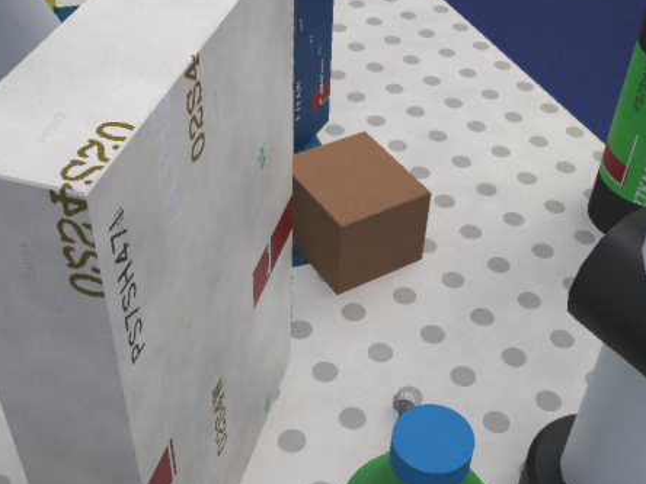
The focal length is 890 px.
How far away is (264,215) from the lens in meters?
0.432

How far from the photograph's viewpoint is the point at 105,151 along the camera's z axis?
260 mm

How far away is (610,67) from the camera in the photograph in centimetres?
233.6

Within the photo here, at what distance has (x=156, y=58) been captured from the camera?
298 millimetres

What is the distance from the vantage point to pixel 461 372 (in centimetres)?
56.5

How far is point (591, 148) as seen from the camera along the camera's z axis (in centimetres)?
75.3

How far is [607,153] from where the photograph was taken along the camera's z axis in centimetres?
64.6

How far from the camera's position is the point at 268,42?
380 mm

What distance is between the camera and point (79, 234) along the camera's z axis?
0.843ft
